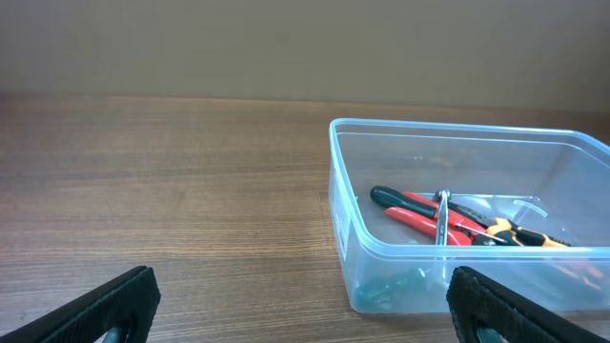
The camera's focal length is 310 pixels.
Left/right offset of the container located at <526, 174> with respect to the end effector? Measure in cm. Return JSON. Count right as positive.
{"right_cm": 28.2}

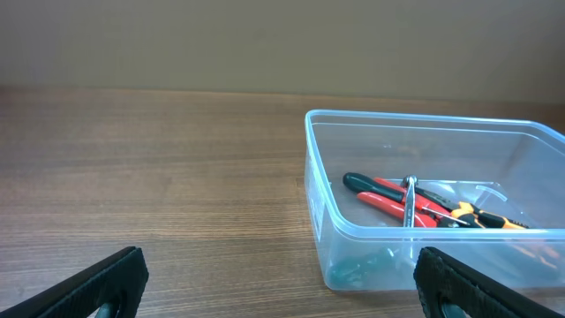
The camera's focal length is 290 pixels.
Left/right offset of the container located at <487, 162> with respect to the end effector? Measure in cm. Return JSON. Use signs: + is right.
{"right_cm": 28.2}

